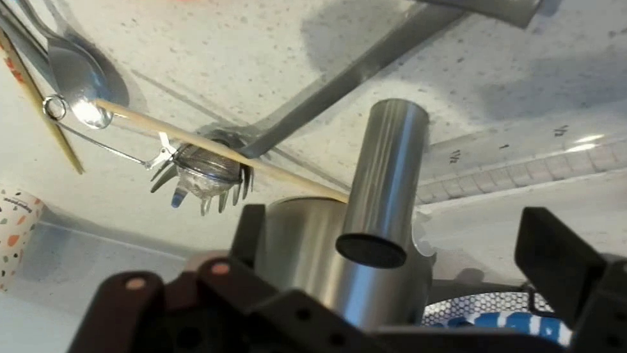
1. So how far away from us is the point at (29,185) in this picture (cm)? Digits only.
52.7
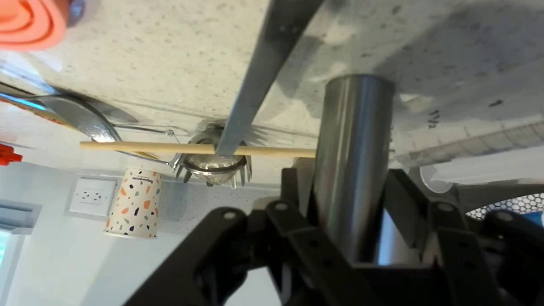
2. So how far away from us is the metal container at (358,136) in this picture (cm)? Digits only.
13.8
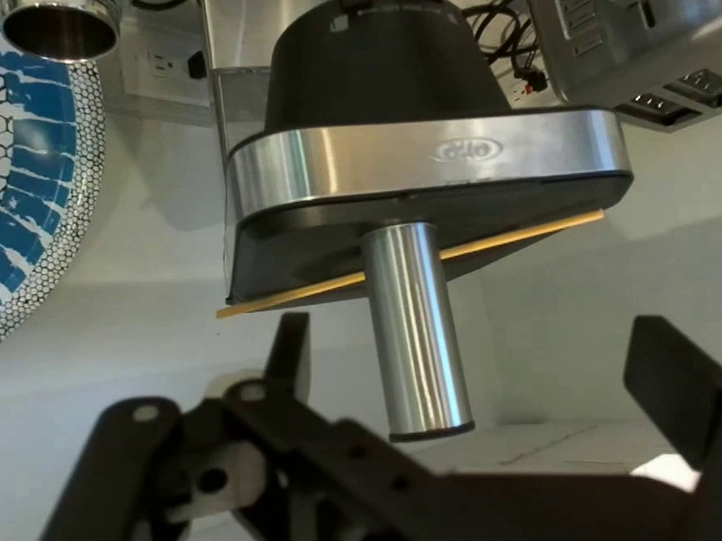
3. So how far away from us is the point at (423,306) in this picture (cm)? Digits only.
22.2
